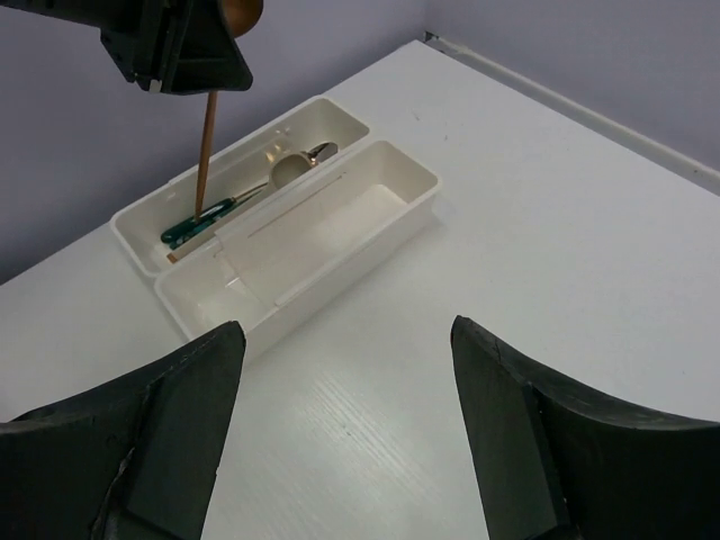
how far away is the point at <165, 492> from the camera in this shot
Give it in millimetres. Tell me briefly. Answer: That's 91 mm.
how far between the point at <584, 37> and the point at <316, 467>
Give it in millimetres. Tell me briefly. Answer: Best guess: 559 mm.
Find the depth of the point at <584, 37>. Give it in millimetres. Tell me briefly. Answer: I'd say 527 mm.
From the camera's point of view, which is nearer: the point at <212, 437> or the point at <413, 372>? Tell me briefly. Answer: The point at <212, 437> is closer.
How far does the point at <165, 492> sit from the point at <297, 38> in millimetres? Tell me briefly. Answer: That's roughly 588 mm.
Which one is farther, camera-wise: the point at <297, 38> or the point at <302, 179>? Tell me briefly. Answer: The point at <297, 38>, it's more distant.
